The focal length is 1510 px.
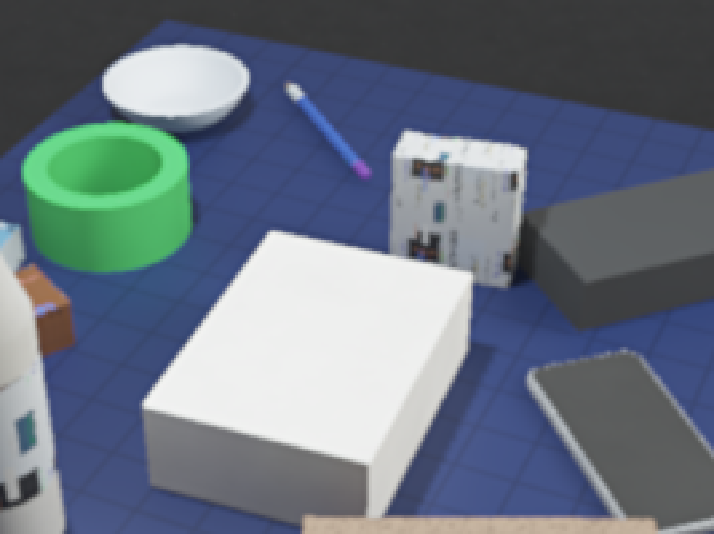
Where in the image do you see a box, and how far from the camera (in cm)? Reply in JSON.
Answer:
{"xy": [659, 246], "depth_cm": 93.4}

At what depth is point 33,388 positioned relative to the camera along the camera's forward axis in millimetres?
711

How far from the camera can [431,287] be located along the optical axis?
86.3 centimetres

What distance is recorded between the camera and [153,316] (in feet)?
3.061

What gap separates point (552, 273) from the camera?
0.941 metres

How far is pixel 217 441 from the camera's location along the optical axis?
76.9 centimetres

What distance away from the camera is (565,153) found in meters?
1.100

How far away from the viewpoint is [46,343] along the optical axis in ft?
2.930
